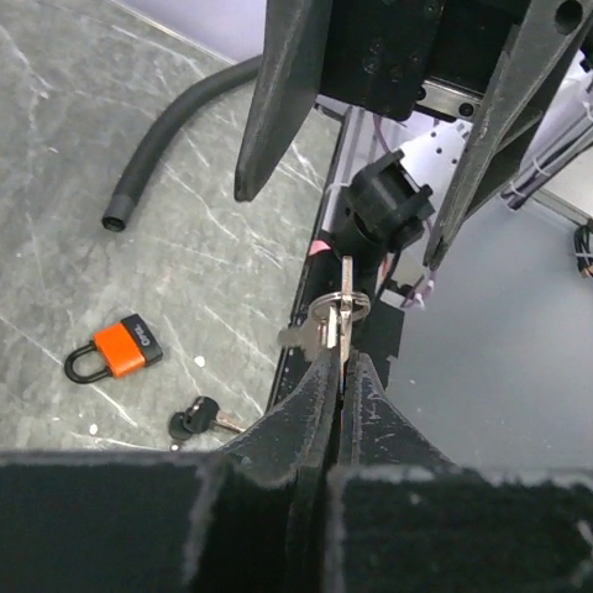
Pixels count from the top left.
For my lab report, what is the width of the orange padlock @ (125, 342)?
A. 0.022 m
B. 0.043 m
B
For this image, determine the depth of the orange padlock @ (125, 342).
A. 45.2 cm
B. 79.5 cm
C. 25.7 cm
A
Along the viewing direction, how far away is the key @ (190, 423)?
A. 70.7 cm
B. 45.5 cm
B
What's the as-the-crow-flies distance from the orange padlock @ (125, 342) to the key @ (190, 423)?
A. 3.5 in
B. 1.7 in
A
